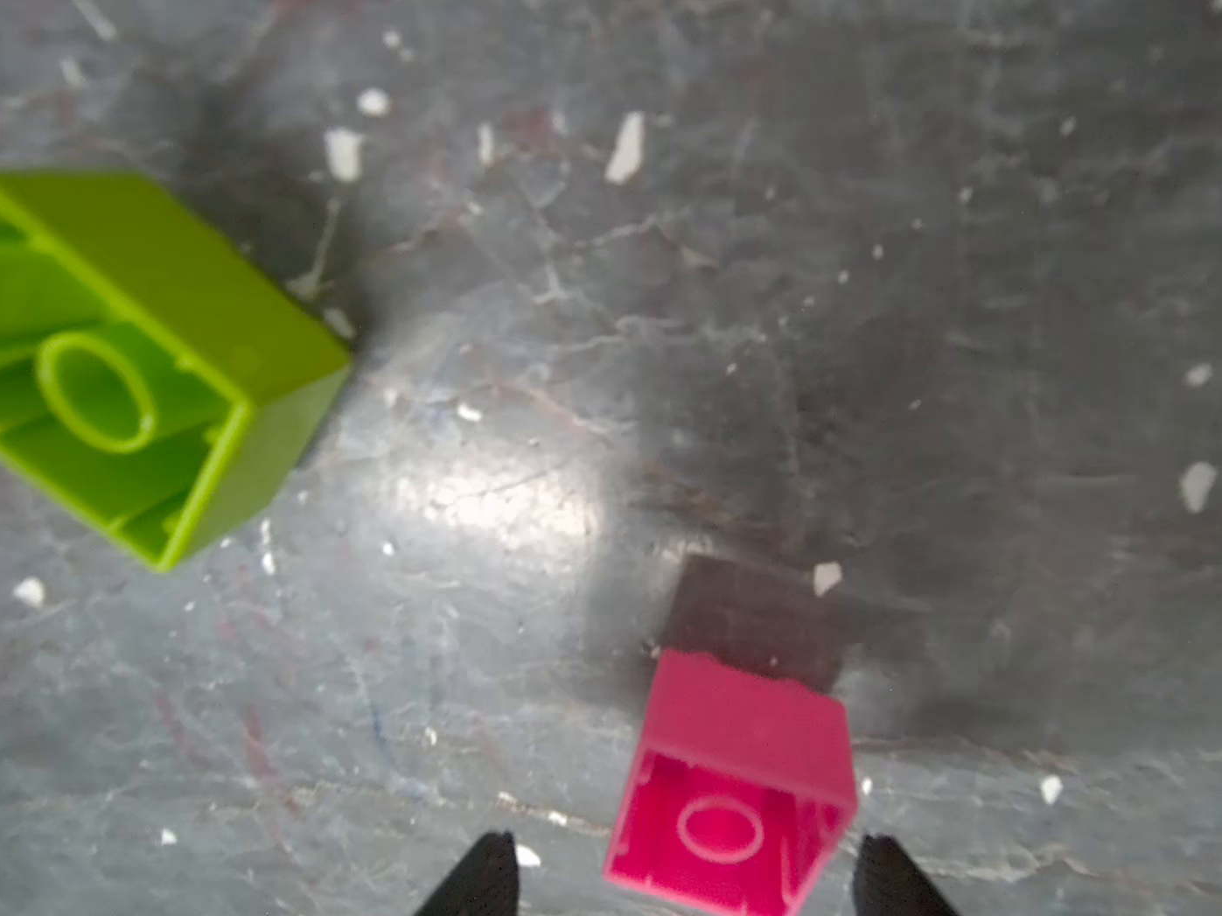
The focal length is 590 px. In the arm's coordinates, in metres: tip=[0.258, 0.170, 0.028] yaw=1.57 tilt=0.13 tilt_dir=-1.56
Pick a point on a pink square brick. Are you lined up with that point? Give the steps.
Pink square brick: pixel (736, 799)
Where the gripper would land: (701, 862)
Gap right in the image ≈ 0.005 m
Gap up in the image ≈ 0.010 m
Image right, in the arm's axes = (cos(yaw), sin(yaw)) = (cos(1.57), sin(1.57)) = (0.001, 1.000)
Image up, in the arm's axes = (-sin(yaw), cos(yaw)) = (-1.000, 0.001)
Move = gap right × image right + gap up × image up = 0.005 × (0.001, 1.000) + 0.010 × (-1.000, 0.001) = (-0.010, 0.005) m
Target = tip + move = (0.258, 0.170) + (-0.010, 0.005) = (0.248, 0.175) m
Length of the move = √((-0.010)² + 0.005²) = 0.011 m
Lined up (within 0.02 m)? 0.011 < 0.02, so yes
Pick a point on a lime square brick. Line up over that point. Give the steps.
Lime square brick: pixel (123, 362)
Where the gripper would land: (701, 862)
Gap right in the image ≈ -0.067 m
Gap up in the image ≈ 0.073 m
Image right, in the arm's axes = (cos(yaw), sin(yaw)) = (cos(1.57), sin(1.57)) = (0.001, 1.000)
Image up, in the arm's axes = (-sin(yaw), cos(yaw)) = (-1.000, 0.001)
Move = gap right × image right + gap up × image up = -0.067 × (0.001, 1.000) + 0.073 × (-1.000, 0.001) = (-0.073, -0.067) m
Target = tip + move = (0.258, 0.170) + (-0.073, -0.067) = (0.185, 0.103) m
Length of the move = √((-0.073)² + (-0.067)²) = 0.099 m
Lined up before moving (within 0.02 m)? 0.099 ≥ 0.02, so no
